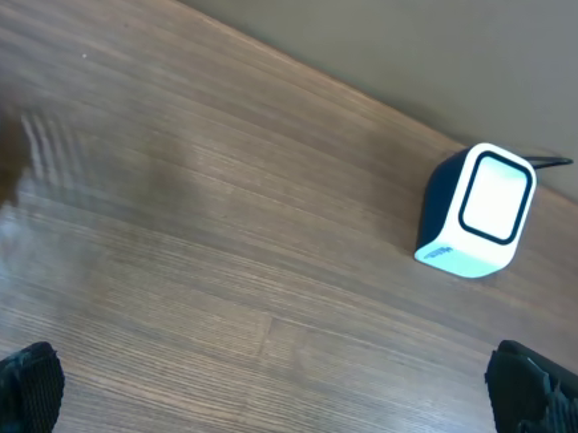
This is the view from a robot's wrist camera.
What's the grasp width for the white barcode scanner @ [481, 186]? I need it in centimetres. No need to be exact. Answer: 10 cm
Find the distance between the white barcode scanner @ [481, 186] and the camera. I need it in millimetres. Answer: 426 mm
